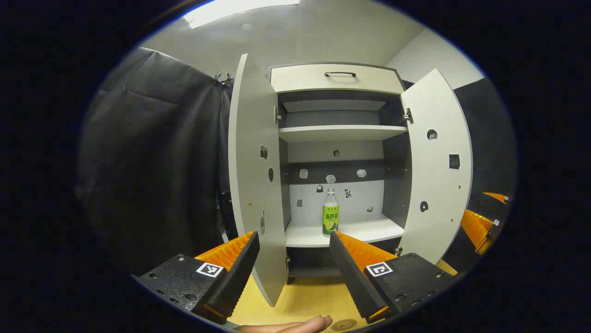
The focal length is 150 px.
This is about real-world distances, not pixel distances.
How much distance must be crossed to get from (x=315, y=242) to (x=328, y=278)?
224 millimetres

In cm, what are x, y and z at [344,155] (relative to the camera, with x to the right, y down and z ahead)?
(23.9, -7.0, 67.7)

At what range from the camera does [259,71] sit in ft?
0.90

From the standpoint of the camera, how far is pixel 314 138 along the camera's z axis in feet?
1.99

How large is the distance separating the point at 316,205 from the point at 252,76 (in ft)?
2.12

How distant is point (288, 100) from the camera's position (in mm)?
516

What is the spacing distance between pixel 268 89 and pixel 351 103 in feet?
1.29

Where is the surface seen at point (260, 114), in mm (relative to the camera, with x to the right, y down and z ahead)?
(-74, -136, 298)

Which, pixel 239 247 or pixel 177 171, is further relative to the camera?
pixel 177 171

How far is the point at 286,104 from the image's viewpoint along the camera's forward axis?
57.0 centimetres

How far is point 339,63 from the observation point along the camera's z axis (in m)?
0.40

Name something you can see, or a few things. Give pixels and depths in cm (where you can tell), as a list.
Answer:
- open cabinet (339, 78): 40.3 cm
- clear bottle (330, 212)
- round coaster (344, 324)

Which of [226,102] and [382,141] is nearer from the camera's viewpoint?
[382,141]

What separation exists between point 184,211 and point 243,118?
0.59m

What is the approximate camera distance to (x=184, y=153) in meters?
0.54

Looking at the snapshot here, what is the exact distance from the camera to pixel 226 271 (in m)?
0.07

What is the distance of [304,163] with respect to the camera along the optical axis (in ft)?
2.28

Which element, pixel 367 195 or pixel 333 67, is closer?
pixel 333 67
